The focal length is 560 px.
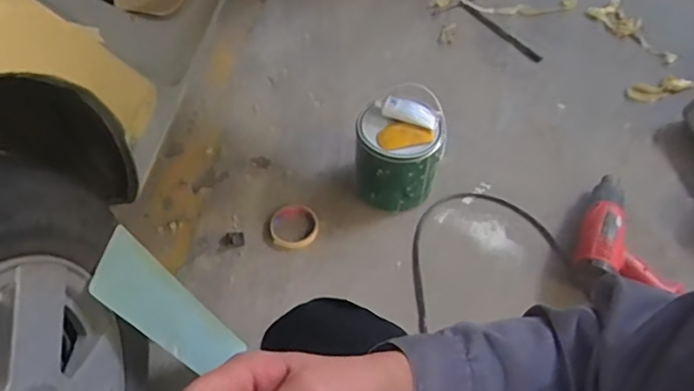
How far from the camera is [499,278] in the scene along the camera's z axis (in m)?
1.018

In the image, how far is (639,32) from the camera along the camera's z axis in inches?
59.87

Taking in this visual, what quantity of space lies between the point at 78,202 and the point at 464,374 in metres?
0.430

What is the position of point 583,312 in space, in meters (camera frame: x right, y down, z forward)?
(0.178, 0.088, 0.417)

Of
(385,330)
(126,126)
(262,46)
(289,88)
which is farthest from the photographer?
(262,46)

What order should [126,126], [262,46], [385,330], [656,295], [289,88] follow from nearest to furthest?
[656,295]
[126,126]
[385,330]
[289,88]
[262,46]

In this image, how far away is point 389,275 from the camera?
100.4 cm

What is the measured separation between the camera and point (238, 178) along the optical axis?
1.155 metres

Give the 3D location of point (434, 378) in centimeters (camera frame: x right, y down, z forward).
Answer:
(5.7, 12.0, 36.4)

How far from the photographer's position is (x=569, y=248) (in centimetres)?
108.5

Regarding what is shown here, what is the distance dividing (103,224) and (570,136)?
103.2 centimetres

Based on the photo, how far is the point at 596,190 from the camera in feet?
3.678

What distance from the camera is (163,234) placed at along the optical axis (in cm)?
105.4

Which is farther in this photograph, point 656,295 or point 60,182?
point 60,182

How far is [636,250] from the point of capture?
1.067 metres

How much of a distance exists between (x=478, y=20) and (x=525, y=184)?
0.469 m

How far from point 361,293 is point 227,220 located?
12.04 inches

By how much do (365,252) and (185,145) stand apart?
477 mm

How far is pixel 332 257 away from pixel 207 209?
0.895 ft

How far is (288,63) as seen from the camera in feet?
4.976

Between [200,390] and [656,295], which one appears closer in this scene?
[200,390]

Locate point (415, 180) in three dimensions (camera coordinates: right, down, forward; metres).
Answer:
(0.127, -0.028, 1.034)

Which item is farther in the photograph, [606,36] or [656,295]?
[606,36]
